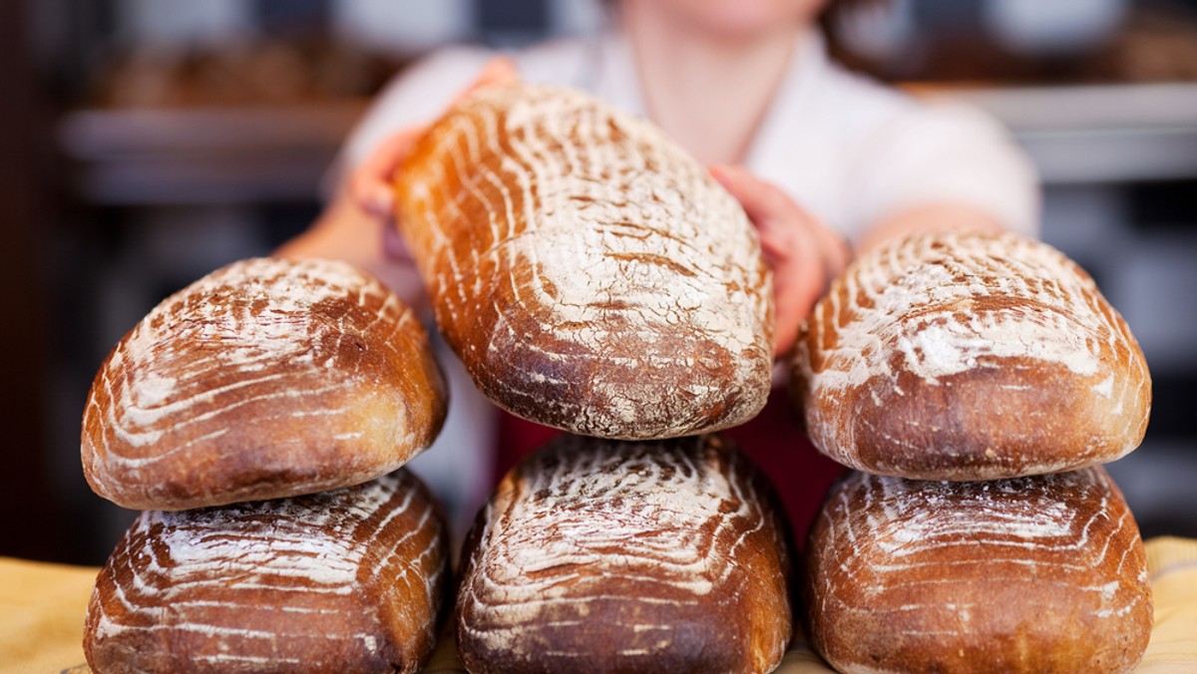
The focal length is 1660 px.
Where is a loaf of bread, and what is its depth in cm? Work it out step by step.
Position in the image: (587, 267)
Edge pixels: (432, 131), (755, 411)
Size in pixels = sqrt((755 - 432)^2 + (411 - 131)^2) = 427 px
Actual size: about 24.0 cm
Distance from the camera = focal length * actual size / size in pixels = 1660 * 24.0 / 427 = 93.3 cm
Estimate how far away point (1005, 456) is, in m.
0.87
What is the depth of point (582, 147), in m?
1.01
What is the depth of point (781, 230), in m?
1.08
